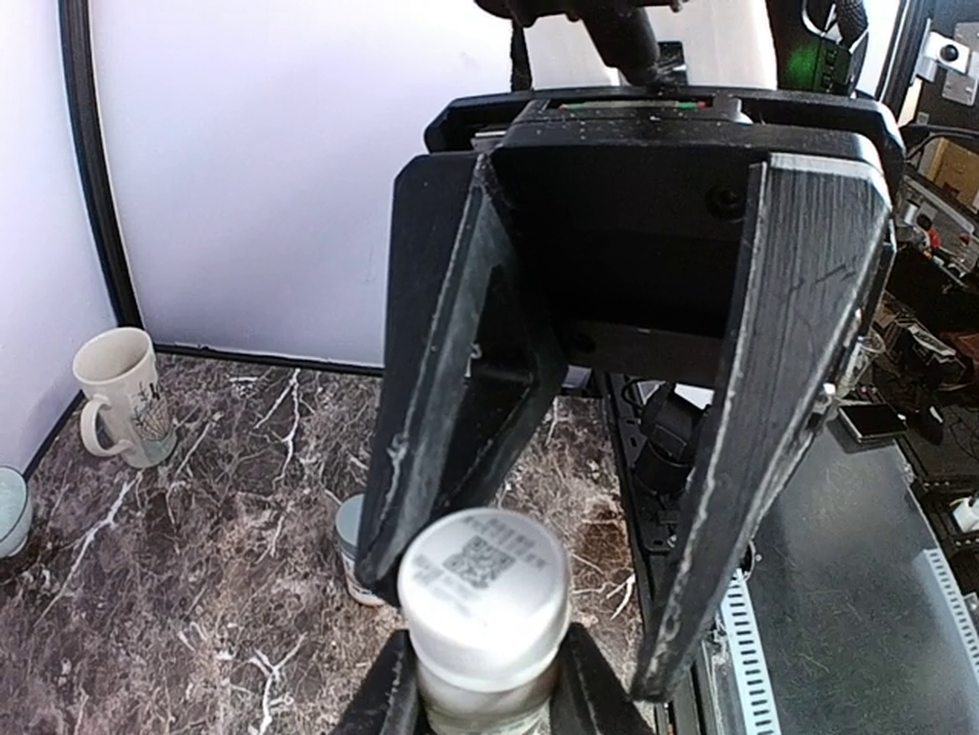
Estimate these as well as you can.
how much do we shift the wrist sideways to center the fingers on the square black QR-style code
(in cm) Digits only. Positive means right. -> -0.2
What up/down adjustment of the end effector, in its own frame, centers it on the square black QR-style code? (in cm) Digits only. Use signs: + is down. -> -3.1
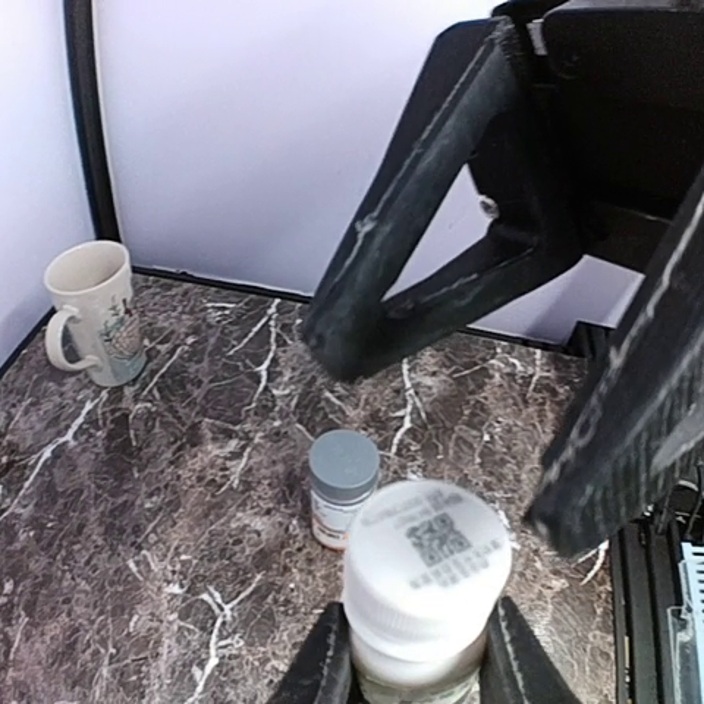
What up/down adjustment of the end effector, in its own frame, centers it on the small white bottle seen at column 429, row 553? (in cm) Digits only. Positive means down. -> -3.1
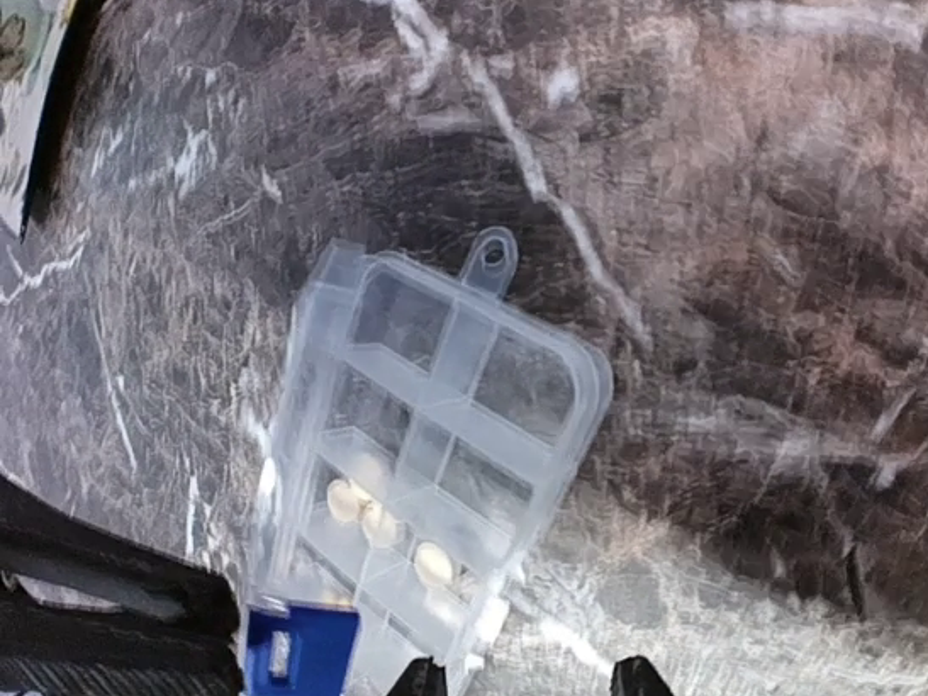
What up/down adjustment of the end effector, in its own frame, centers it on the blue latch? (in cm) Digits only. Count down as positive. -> -0.9
